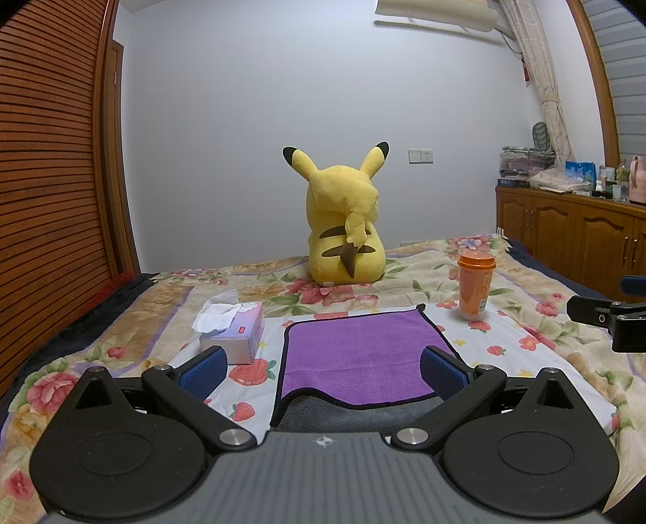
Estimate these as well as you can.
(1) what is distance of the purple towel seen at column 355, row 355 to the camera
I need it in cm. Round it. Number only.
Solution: 49
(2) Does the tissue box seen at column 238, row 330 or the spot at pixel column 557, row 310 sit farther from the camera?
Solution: spot at pixel column 557, row 310
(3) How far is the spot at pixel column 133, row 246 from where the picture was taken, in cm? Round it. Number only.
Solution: 170
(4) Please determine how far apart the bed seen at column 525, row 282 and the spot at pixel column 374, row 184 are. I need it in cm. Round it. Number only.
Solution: 122
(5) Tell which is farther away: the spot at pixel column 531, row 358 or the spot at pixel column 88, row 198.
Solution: spot at pixel column 88, row 198
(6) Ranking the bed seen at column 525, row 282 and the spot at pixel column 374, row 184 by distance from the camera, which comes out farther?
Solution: spot at pixel column 374, row 184
